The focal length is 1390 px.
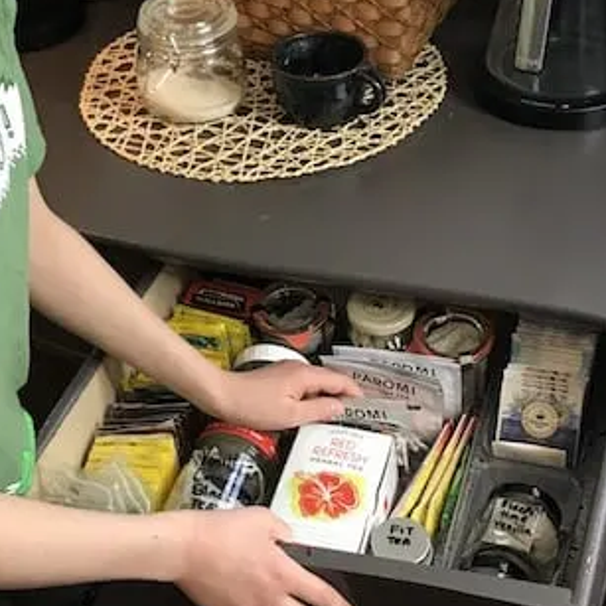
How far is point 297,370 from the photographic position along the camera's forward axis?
113cm

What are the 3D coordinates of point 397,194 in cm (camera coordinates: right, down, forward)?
(8, -9, 116)

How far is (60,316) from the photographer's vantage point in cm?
111

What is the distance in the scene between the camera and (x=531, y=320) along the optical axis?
1087 millimetres

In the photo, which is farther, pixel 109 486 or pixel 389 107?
pixel 389 107

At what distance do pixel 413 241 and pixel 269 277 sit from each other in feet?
0.40

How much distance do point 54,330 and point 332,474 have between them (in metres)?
0.36

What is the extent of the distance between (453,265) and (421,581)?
266 millimetres

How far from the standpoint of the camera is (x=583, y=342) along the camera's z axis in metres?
1.09

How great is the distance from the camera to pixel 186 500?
1060 mm

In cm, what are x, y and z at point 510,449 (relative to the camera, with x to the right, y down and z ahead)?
(16, 12, 110)

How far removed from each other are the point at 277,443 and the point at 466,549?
18 centimetres

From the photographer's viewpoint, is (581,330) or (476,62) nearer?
(581,330)

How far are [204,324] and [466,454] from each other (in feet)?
0.83

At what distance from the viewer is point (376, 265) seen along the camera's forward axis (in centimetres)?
108

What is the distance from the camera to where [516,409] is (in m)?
1.10

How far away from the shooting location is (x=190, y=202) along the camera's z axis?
1.16 meters

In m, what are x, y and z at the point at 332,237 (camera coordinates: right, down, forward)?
(0.02, -0.05, 1.11)

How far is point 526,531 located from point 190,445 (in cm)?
28

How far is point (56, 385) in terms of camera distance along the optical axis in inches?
55.7
